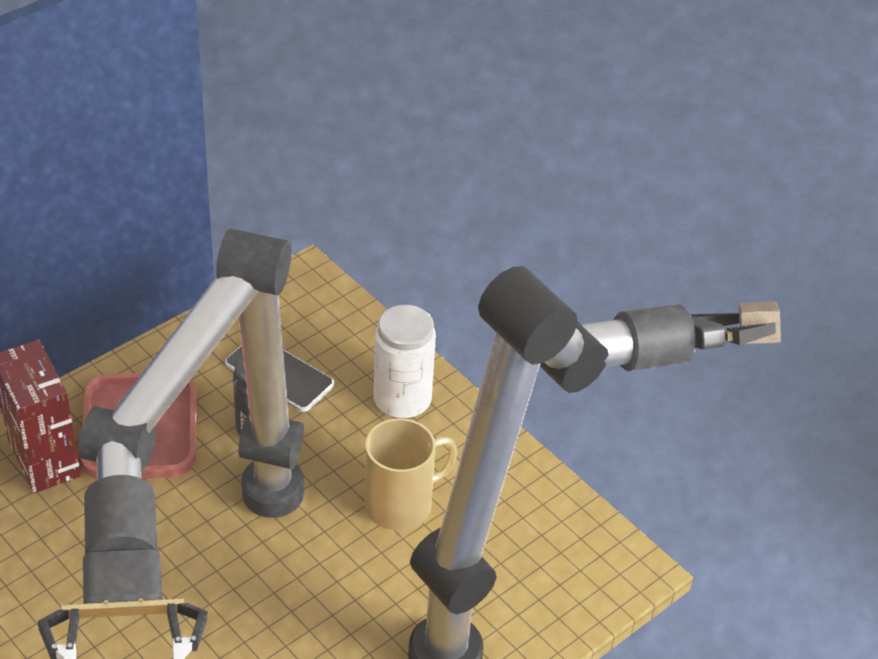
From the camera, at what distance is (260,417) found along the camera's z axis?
1.989m

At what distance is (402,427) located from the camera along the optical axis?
2.094 m

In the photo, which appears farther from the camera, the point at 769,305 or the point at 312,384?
the point at 312,384

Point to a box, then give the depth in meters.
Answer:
(761, 316), 1.913 meters

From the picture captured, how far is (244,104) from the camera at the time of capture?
367.7cm

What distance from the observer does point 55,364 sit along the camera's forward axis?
268.3 centimetres

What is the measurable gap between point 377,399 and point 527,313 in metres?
0.671

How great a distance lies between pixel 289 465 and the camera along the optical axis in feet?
6.695

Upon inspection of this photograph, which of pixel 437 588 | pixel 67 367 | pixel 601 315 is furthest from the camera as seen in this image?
pixel 601 315

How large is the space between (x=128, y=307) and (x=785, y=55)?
184.5cm

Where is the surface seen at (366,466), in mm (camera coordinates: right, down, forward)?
(-88, 167, 2066)

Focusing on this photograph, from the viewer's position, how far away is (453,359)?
10.419 feet

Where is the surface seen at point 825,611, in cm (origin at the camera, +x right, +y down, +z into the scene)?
(64.1, 46.6, 281.6)

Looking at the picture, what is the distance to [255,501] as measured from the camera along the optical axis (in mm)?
2093

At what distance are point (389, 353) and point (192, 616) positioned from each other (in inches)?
21.55

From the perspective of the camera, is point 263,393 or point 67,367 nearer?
point 263,393

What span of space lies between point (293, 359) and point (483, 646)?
52.6 cm

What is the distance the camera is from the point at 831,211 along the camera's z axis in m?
3.522
